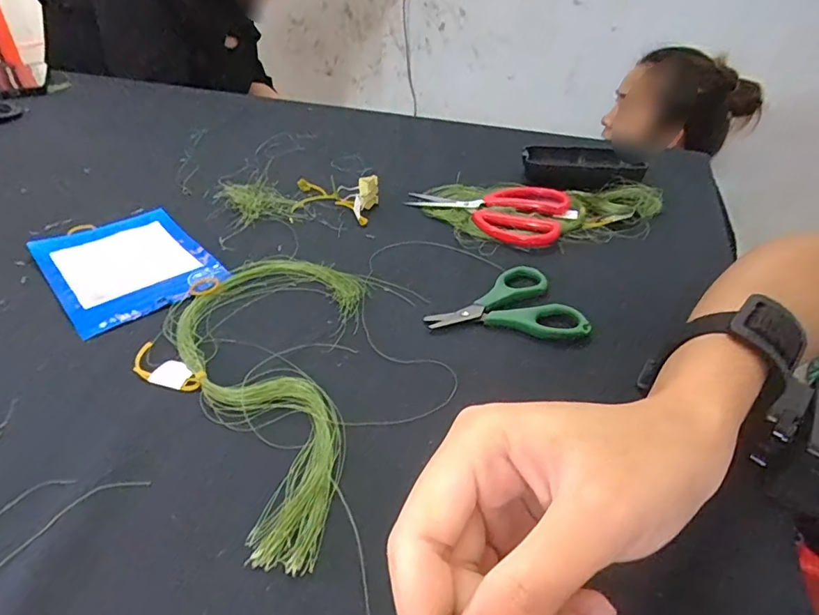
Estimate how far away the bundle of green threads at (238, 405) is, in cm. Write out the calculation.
Edges: (287, 258), (248, 565)
Real span parallel to the image plane ~ 17.4 cm
Span in the image = sqrt((287 - 248)**2 + (565 - 258)**2) = 309 px
Focal length ~ 510 px
Depth = focal length * real span / span in the image = 510 * 17.4 / 309 = 28.7 cm
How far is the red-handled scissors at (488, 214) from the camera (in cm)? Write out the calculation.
Edges: (406, 205), (571, 205)
Real span parallel to the image plane ~ 14.6 cm
Span in the image = 571 - 406 = 165 px
Depth = focal length * real span / span in the image = 510 * 14.6 / 165 = 45.1 cm
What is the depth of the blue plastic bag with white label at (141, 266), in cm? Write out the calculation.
Edges: (27, 243), (229, 274)
Real span parallel to the image plane ~ 15.2 cm
Span in the image = sqrt((229 - 27)**2 + (274 - 243)**2) = 204 px
Depth = focal length * real span / span in the image = 510 * 15.2 / 204 = 38.0 cm
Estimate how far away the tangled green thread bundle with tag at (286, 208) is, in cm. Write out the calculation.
Edges: (217, 196), (379, 191)
Real span parallel to the image plane ~ 14.7 cm
Span in the image = sqrt((379 - 217)**2 + (196 - 191)**2) = 162 px
Depth = focal length * real span / span in the image = 510 * 14.7 / 162 = 46.3 cm
